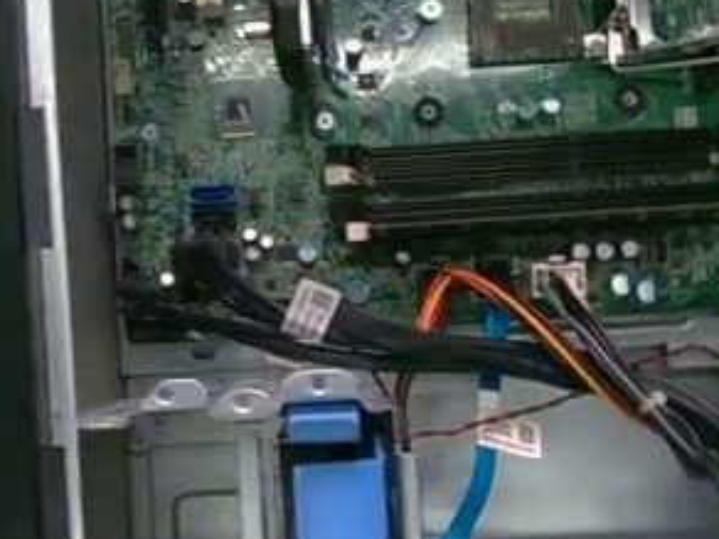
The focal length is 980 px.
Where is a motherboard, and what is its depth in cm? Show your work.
Location: (375, 75)
Endpoints: (107, 34), (690, 34)
Size in the image = 690 - 107 = 583 px
Actual size ≈ 22.1 cm
Depth = focal length * actual size / size in the image = 980 * 22.1 / 583 = 37.1 cm
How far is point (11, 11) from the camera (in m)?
0.217
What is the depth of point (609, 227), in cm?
36.3
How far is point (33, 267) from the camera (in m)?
0.219
